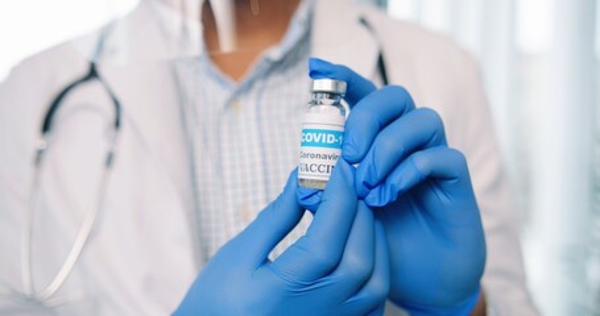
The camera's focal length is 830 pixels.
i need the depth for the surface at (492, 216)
The camera is 45.8 centimetres from the surface at (492, 216).

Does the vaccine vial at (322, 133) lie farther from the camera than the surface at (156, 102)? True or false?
False.

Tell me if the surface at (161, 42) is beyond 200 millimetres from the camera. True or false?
True.

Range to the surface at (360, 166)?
The surface at (360, 166) sits about 33.7 centimetres away.

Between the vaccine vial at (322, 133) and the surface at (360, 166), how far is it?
I get 3.1 centimetres.

